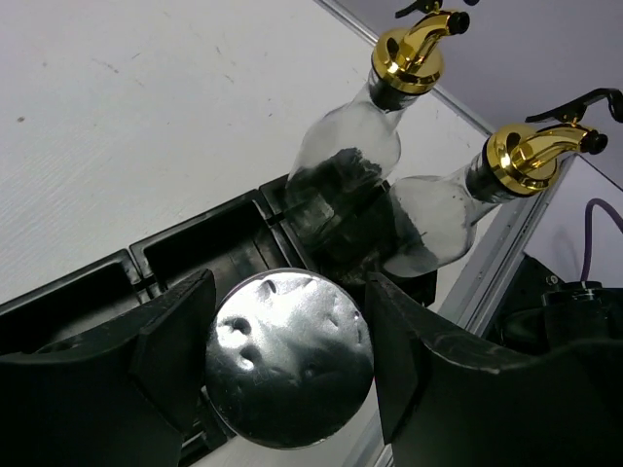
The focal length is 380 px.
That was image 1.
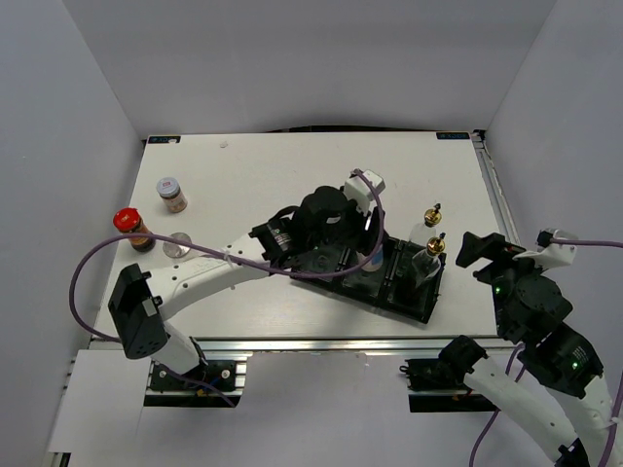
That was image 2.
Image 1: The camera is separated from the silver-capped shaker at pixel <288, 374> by 10.6cm.
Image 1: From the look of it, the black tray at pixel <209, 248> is 38.2cm from the camera.
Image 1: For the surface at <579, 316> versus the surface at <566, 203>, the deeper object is the surface at <566, 203>.
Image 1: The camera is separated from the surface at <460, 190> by 20.1cm.
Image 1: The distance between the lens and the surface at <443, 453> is 7.3cm.
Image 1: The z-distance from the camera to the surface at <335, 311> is 11.2cm.
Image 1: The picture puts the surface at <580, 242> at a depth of 49.5cm.
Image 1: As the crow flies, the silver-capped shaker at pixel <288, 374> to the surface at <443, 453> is 4.5cm.
